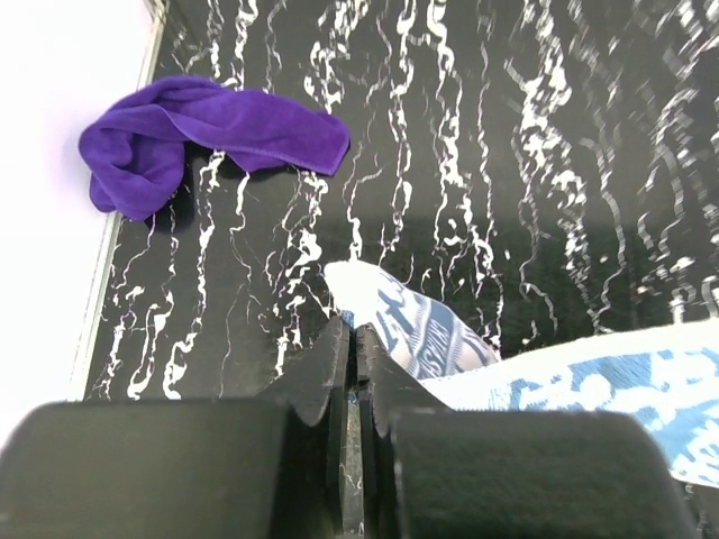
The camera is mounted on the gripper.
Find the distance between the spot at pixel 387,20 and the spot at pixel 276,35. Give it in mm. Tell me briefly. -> Approximately 148 mm.
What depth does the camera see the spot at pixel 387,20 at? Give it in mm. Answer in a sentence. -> The depth is 576 mm.
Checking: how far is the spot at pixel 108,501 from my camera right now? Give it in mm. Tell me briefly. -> 30 mm, roughly.
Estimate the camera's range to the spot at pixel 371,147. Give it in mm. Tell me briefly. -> Approximately 528 mm.
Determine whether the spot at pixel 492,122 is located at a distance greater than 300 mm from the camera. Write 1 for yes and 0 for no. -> 1
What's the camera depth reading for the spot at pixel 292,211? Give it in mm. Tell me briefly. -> Roughly 514 mm from the viewpoint.
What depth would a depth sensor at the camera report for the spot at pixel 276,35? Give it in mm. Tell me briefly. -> Estimated at 584 mm.
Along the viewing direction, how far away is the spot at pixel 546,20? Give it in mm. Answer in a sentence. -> The depth is 557 mm.
